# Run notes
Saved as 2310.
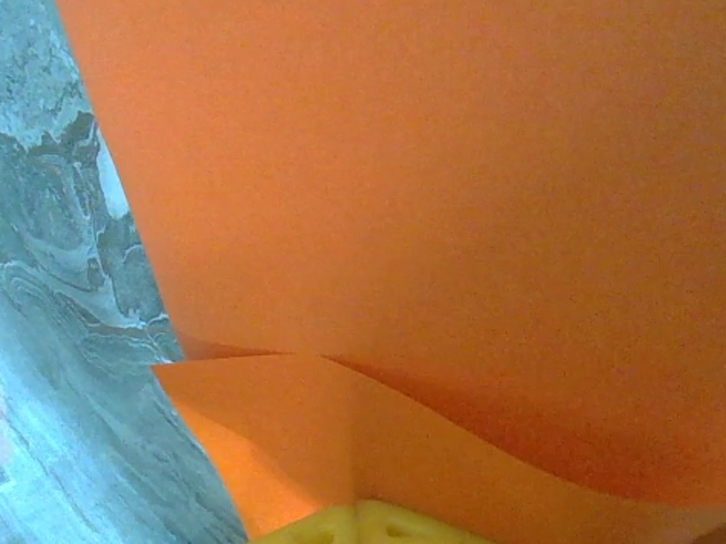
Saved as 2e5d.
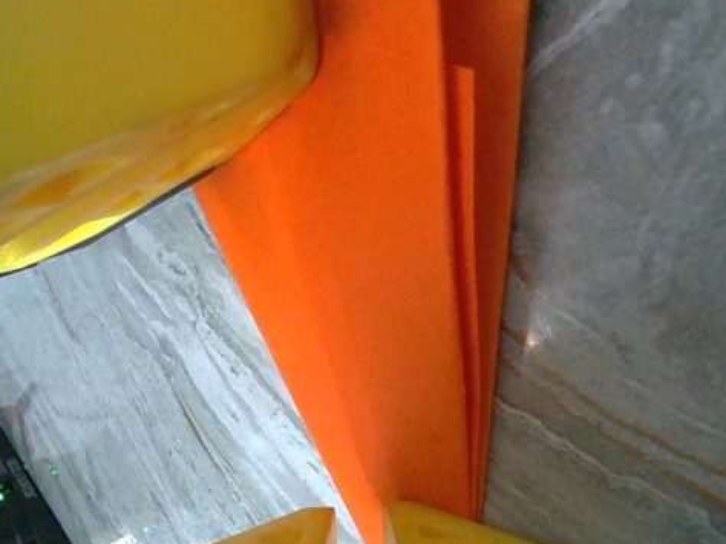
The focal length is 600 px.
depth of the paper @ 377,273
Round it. 8 centimeters
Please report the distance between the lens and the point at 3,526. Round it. 36 centimeters
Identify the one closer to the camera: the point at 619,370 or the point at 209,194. the point at 619,370
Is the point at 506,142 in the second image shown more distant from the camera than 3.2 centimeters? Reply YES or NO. YES
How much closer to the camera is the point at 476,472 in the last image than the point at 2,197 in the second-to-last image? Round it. 8 centimeters
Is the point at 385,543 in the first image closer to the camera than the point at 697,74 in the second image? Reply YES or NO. NO
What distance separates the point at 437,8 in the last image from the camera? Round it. 6 centimeters
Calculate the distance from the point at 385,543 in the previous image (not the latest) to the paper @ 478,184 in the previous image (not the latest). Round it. 5 centimeters
